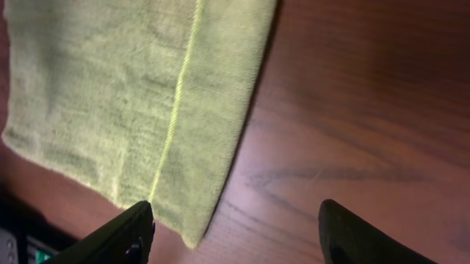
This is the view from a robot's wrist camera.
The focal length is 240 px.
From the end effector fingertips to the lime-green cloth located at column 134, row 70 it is one hundred fifty-four millimetres.
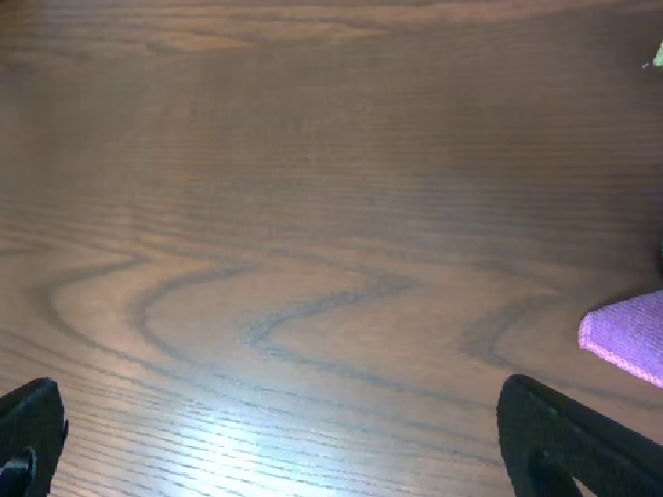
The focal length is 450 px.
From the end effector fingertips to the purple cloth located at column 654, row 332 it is two hundred twenty-five millimetres.
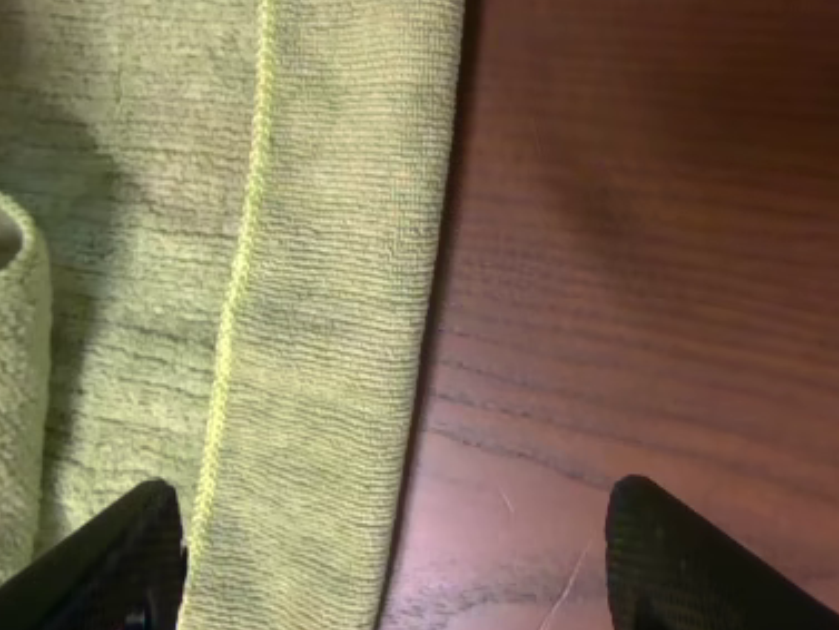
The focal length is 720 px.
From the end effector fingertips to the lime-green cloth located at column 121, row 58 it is one hundred sixty-four millimetres.
